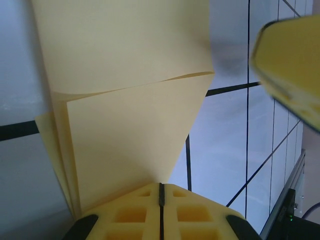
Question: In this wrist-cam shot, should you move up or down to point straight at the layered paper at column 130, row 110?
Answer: up

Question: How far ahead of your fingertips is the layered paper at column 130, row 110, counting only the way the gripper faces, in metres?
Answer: 0.009

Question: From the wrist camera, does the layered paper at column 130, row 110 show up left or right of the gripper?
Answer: left

